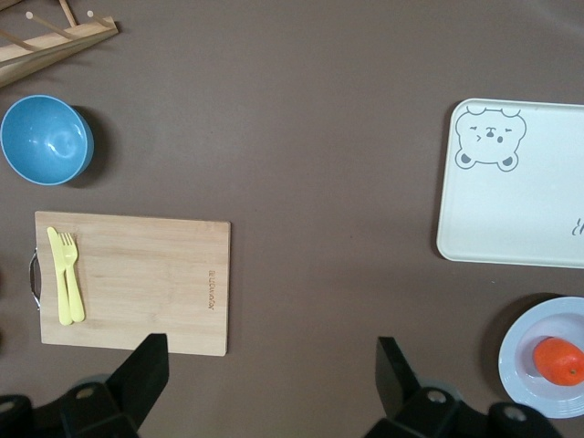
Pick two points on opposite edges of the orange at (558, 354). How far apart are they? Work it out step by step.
Physical span ~ 7.4 cm
Edge pixels: (558, 338), (558, 384)
Apparent span = 384 - 338 = 46 px
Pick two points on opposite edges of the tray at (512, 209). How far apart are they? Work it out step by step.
Physical span ~ 26.8 cm
Edge pixels: (509, 263), (519, 101)
Apparent span = sqrt((519 - 509)**2 + (263 - 101)**2) = 162 px
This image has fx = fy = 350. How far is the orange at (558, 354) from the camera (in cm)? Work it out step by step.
Depth = focal length * physical span / apparent span = 350 * 7.4 / 46 = 56.3 cm
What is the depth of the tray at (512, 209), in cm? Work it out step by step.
Depth = focal length * physical span / apparent span = 350 * 26.8 / 162 = 57.9 cm
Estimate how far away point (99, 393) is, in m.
0.106
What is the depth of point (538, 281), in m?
0.609
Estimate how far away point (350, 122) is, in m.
0.577
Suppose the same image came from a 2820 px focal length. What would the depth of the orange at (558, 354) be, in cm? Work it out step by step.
Depth = focal length * physical span / apparent span = 2820 * 7.4 / 46 = 453.7 cm
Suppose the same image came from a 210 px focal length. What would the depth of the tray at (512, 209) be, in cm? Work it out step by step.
Depth = focal length * physical span / apparent span = 210 * 26.8 / 162 = 34.7 cm
